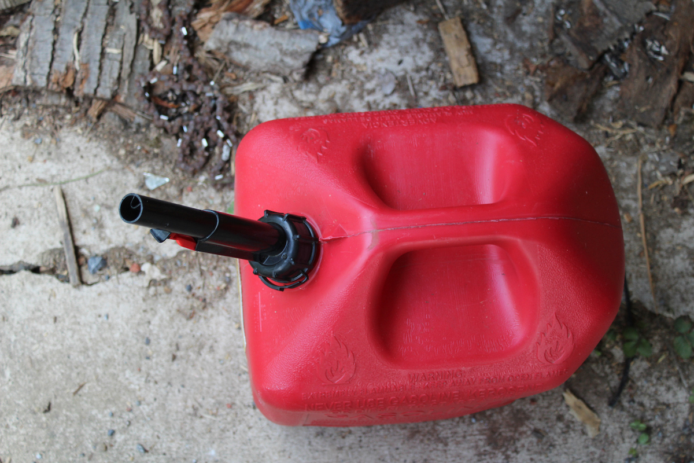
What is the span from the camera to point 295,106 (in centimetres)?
203

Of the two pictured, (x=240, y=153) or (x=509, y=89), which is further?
(x=509, y=89)

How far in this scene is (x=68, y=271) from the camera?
1.95 meters

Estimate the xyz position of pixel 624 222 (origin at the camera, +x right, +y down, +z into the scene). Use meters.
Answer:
(1.26, -0.04, 1.95)

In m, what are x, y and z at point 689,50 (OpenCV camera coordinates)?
(1.62, -0.85, 2.03)

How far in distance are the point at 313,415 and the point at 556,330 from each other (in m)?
0.75

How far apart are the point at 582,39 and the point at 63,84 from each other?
2459 mm

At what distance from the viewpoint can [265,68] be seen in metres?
2.04

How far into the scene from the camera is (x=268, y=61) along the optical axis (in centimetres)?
202

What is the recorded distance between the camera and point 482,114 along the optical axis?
4.23 ft

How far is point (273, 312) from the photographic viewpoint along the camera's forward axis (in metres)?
1.21

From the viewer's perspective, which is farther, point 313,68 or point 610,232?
point 313,68

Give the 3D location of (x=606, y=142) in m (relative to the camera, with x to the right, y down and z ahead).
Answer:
(1.21, -0.42, 2.01)

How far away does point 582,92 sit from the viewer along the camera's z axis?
2004 millimetres

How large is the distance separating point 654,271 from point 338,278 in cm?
162

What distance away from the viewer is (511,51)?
2.07 meters

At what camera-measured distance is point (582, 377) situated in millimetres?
1873

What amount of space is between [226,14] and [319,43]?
1.48 ft

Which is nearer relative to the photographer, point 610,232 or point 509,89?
point 610,232

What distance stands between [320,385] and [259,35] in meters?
1.61

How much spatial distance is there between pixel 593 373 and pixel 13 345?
8.46ft
